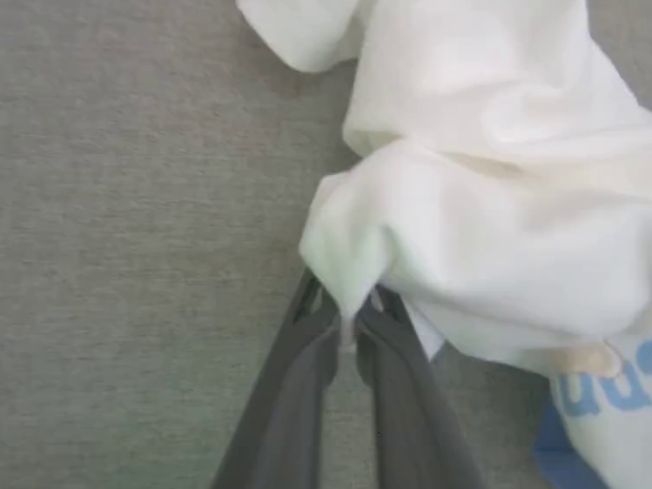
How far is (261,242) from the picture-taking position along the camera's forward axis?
0.15 m

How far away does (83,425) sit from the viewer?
0.430ft

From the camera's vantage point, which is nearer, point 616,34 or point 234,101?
point 234,101

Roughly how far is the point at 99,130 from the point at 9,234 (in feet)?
0.15

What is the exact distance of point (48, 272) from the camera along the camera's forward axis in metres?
0.14

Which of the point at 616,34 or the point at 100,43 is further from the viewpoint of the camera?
the point at 616,34

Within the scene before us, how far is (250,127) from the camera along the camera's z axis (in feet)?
0.52

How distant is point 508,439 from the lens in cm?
15.2

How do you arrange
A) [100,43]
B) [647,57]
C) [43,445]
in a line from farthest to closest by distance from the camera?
[647,57] > [100,43] > [43,445]

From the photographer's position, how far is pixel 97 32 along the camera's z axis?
15.7cm

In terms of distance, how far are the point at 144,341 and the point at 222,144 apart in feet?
0.24

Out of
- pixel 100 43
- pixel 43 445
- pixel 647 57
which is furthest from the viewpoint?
pixel 647 57

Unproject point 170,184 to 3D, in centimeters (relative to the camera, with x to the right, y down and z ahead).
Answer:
(-5.4, -2.1, 14.8)

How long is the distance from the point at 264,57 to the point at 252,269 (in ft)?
0.27

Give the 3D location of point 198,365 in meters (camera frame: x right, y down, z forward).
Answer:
(-0.041, 0.038, 0.139)

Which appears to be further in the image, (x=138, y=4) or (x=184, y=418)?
(x=138, y=4)

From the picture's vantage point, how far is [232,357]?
0.14 metres

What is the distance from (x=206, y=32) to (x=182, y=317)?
10.8 centimetres

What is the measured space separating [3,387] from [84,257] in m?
0.04

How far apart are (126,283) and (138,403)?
0.04m

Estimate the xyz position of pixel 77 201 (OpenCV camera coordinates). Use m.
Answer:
(-0.083, -0.015, 0.143)

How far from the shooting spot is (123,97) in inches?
6.00

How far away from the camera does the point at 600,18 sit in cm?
20.2
